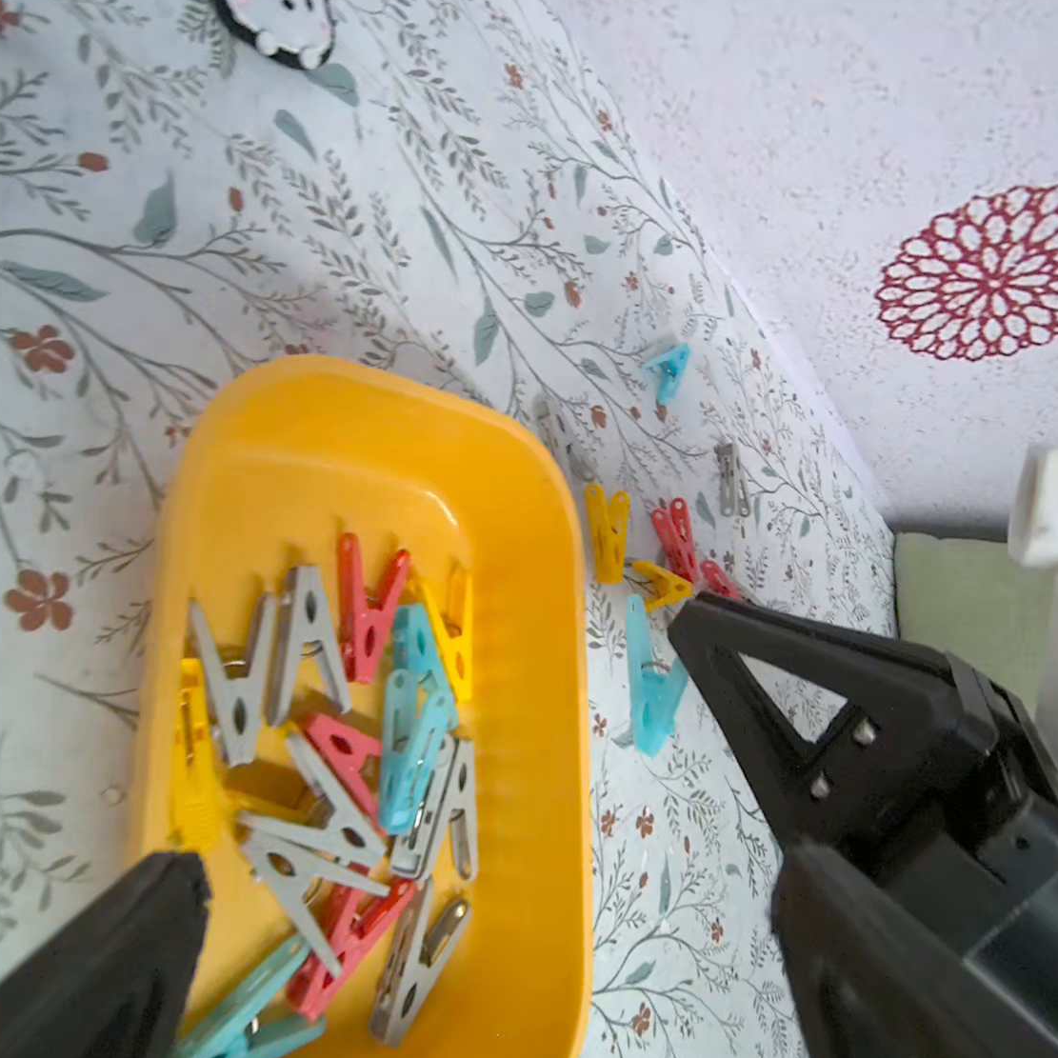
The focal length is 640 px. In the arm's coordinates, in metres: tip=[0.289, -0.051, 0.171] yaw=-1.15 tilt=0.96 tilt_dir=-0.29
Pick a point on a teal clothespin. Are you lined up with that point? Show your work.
Teal clothespin: at (229, 1046)
Spot straight below the gripper: (191, 771)
Gap right in the image ≈ 0.022 m
Gap up in the image ≈ -0.082 m
Image right, in the arm's axes = (cos(yaw), sin(yaw)) = (cos(-1.15), sin(-1.15)) = (0.408, -0.913)
Image up, in the arm's axes = (-sin(yaw), cos(yaw)) = (0.913, 0.408)
Move = gap right × image right + gap up × image up = 0.022 × (0.408, -0.913) + (-0.082) × (0.913, 0.408) = (-0.066, -0.054) m
New position = tip + move = (0.289, -0.051) + (-0.066, -0.054) = (0.223, -0.105) m
Distance to move = √((-0.066)² + (-0.054)²) = 0.085 m
Lined up (within 0.02 m)? 0.085 ≥ 0.02, so no
